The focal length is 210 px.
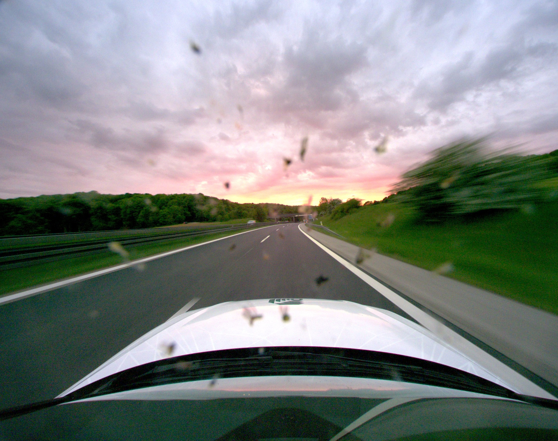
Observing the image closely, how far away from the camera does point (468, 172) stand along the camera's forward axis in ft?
39.2

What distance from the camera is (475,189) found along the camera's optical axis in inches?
427

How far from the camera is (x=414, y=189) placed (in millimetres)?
12562

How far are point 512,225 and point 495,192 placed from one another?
2.55 metres

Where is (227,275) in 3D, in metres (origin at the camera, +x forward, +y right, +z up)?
(5.80, -1.53, -1.55)

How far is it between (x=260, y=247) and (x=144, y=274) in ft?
21.0

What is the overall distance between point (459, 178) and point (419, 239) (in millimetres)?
4125

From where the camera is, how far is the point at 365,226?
21.2 m

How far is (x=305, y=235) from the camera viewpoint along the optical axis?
21627 mm

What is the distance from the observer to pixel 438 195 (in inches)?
484

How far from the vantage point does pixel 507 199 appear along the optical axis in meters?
9.54

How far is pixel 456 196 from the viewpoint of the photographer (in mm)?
11140

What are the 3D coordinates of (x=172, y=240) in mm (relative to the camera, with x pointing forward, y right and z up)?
(14135, -7466, -1447)

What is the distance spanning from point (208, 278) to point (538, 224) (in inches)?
452

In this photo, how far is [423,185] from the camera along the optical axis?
12682 millimetres

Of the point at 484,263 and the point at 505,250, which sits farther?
the point at 505,250

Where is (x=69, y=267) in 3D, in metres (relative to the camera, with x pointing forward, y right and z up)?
(6.64, -6.78, -1.50)

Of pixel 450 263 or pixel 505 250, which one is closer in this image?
pixel 450 263

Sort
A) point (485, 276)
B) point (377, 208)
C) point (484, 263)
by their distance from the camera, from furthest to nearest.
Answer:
point (377, 208) > point (484, 263) > point (485, 276)

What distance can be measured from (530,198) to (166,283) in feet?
49.3

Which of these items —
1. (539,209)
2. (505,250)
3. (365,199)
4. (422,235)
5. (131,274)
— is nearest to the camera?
(131,274)

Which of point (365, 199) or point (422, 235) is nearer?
point (422, 235)

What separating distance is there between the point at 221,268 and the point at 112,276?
2970 mm
